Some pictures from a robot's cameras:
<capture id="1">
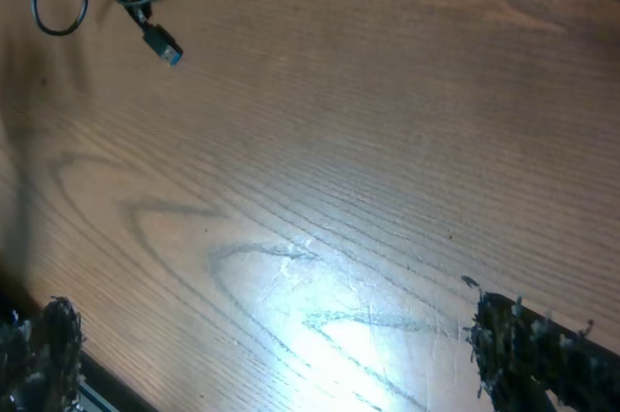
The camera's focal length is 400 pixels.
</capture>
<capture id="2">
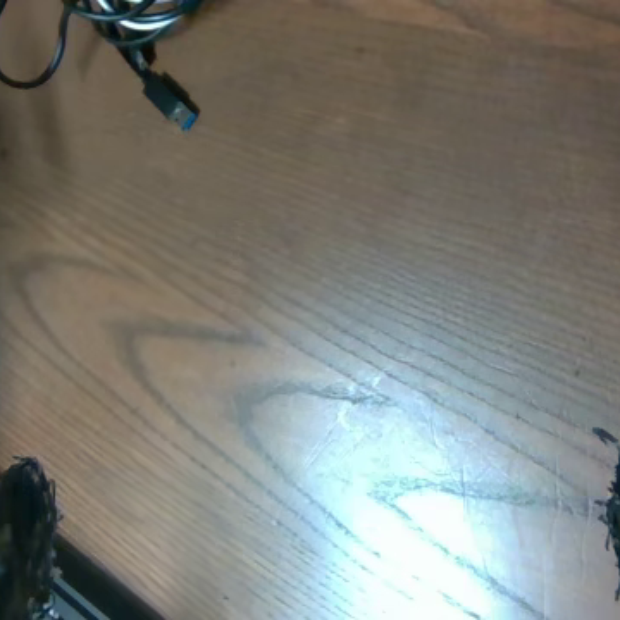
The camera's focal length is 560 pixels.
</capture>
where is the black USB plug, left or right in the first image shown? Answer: left
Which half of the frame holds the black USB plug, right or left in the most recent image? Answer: left
